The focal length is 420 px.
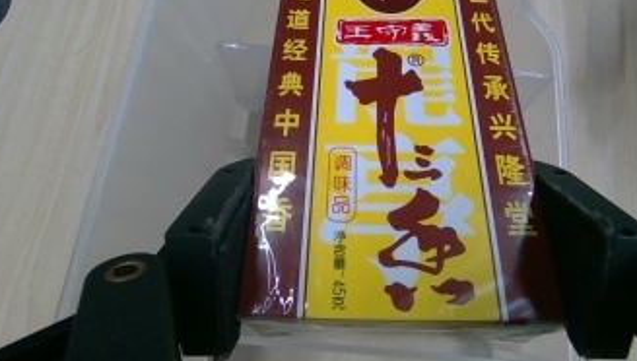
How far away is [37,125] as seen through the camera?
22.2cm

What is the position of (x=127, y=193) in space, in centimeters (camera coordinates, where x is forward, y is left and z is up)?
(12.4, 5.4, -0.3)

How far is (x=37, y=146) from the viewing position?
21.9 centimetres

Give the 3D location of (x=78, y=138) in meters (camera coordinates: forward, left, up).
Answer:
(0.219, 0.119, 0.021)

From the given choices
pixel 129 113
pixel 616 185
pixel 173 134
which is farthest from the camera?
pixel 616 185

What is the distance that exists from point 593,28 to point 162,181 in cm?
23.5

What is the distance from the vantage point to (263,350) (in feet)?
0.612

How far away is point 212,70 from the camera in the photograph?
6.69 inches

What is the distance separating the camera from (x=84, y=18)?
0.778 ft

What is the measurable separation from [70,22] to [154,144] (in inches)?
6.00

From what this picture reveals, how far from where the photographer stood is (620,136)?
20.4 centimetres

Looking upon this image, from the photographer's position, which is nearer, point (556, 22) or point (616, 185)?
point (616, 185)

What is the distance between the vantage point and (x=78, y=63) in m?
0.230

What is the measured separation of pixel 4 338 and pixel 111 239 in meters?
0.123

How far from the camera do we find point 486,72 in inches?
3.54

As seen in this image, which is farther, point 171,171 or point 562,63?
point 562,63

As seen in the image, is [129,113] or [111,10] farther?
[111,10]

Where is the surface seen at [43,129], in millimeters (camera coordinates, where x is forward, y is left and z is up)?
(221, 138, 26)

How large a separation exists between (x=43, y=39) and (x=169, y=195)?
6.01 inches

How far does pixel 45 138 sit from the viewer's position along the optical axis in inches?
8.65

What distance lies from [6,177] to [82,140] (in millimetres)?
38

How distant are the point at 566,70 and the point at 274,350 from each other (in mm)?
203

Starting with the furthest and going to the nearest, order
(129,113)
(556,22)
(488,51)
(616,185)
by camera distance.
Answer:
(556,22)
(616,185)
(129,113)
(488,51)
